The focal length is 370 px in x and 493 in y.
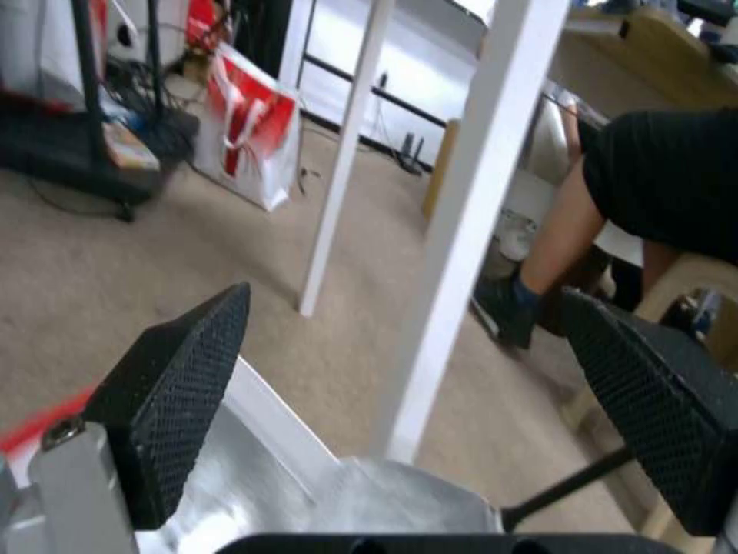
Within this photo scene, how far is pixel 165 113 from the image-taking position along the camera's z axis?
127.5cm

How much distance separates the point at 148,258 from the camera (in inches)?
31.96

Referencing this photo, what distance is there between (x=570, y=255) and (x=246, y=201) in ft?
3.290

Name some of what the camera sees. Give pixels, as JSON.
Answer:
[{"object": "foil", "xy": [361, 493]}]

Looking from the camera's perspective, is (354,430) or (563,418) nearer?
(354,430)

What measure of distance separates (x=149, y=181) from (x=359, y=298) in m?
0.564

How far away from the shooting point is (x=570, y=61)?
120.8 cm

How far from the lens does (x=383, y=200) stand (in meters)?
1.919

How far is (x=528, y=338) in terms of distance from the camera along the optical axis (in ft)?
3.927

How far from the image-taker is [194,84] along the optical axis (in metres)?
2.151

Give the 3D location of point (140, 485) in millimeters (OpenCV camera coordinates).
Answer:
(-43, 29, 68)

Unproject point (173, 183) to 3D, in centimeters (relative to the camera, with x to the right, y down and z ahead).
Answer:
(-59.7, -21.7, 112.3)

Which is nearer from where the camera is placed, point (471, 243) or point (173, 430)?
point (173, 430)

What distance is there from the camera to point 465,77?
295.5 centimetres

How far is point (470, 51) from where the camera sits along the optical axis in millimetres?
2899

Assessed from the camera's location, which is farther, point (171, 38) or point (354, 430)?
point (171, 38)

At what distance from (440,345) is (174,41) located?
2215 millimetres

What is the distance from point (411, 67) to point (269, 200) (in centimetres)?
199.9
